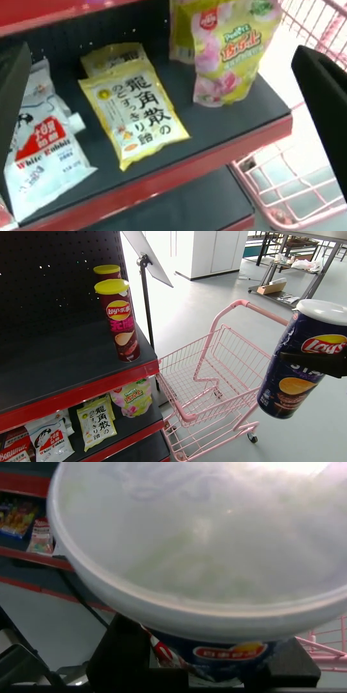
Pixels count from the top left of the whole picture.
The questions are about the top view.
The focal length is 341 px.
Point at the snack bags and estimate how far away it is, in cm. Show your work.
Pixel: (133, 117)
Opposite edges: (101, 125), (165, 93)
Apparent size = √((165 − 101)² + (125 − 93)²) = 72 px
Physical size ≈ 13.1 cm
Depth = focal length × physical size ÷ apparent size = 341 × 13.1 ÷ 72 = 62.0 cm
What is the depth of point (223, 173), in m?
0.969
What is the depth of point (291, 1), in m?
0.622
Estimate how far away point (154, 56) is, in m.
0.723
